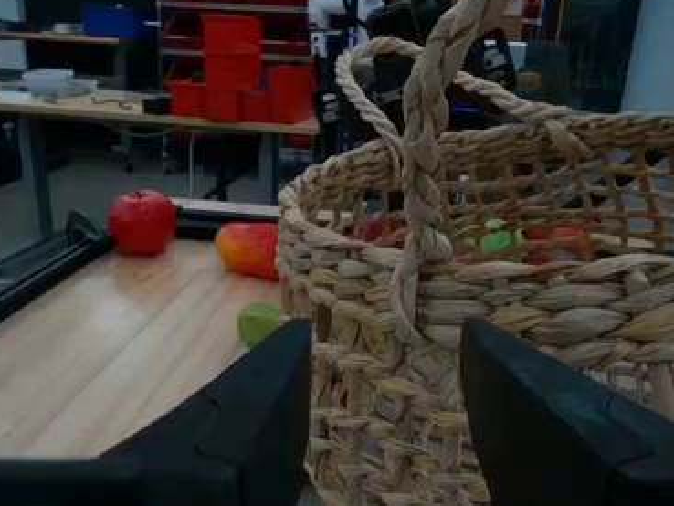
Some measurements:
**Question:** Say which is nearer to the lens: the point at column 28, row 187 or the point at column 95, row 0.
**Answer:** The point at column 28, row 187

**Question:** Tell me the depth offset from the point at column 179, row 83 to the point at column 130, row 15. Report lengths in metres.
**Answer:** 1.45 m

**Question:** How far away does the point at column 592, row 165 sit from the point where this was shot? Report lengths in metres.
**Answer:** 0.38 m

**Question:** Measure how far the point at column 179, row 83 and the point at column 130, row 15 are from each other. Report lengths in metres.
**Answer:** 1.81 m

**Question:** Quick check: how far is the point at column 28, row 187 from the point at column 592, row 165? Report lengths in metres.
**Answer:** 3.00 m

**Question:** What distance is the point at column 61, row 280 from the camera at? Report lengths in metres.
**Answer:** 0.64 m

**Question:** Find the real distance, not the image one, between the point at column 446, row 163 and the point at column 95, row 0. Report lengths in metres.
**Answer:** 4.71 m

